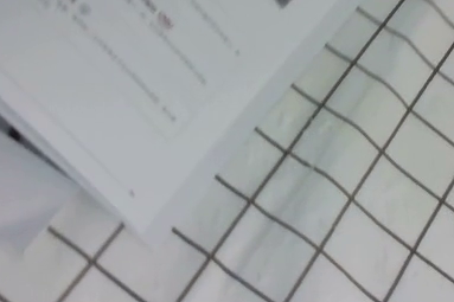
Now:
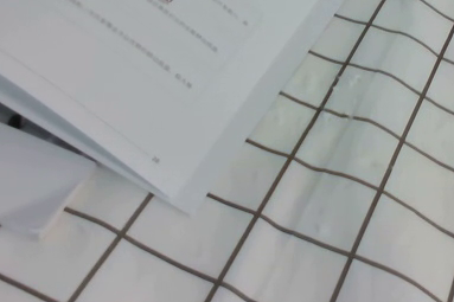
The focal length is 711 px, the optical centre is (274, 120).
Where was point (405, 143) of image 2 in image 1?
[353, 202]
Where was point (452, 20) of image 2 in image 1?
[432, 68]
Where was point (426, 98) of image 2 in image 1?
[384, 154]
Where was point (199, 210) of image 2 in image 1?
[161, 246]
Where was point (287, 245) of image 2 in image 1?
[230, 290]
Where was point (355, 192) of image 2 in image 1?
[297, 247]
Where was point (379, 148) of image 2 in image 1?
[329, 205]
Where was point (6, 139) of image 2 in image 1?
[3, 150]
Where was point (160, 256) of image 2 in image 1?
[121, 286]
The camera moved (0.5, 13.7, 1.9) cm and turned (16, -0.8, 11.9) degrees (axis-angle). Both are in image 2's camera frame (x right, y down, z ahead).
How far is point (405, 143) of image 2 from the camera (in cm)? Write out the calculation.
Same point in image 1: (353, 202)
Lens distortion: small
With the camera's turn undone = (353, 202) rotated by (-16, 0.8, -11.9) degrees = (407, 393)
Shift in y = 393 − 143 = 250 px
Pixels from centre = 393 − 120 = 273 px
Depth = (focal length × move down − pixels from centre × move ahead) / shift = (711 × 13.7 − 273 × 1.9) / 250 = (9740.7 − 518.7) / 250 = 9222 / 250 = 36.9 cm
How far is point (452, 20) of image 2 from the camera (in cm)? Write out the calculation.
Same point in image 1: (432, 68)
Lens distortion: small
With the camera's turn undone = (432, 68) rotated by (-16, 0.8, -11.9) degrees = (451, 234)
Shift in y = 234 − 20 = 214 px
Pixels from centre = 234 − 120 = 114 px
Depth = (focal length × move down − pixels from centre × move ahead) / shift = (711 × 13.7 − 114 × 1.9) / 214 = (9740.7 − 216.6) / 214 = 9524.1 / 214 = 44.5 cm
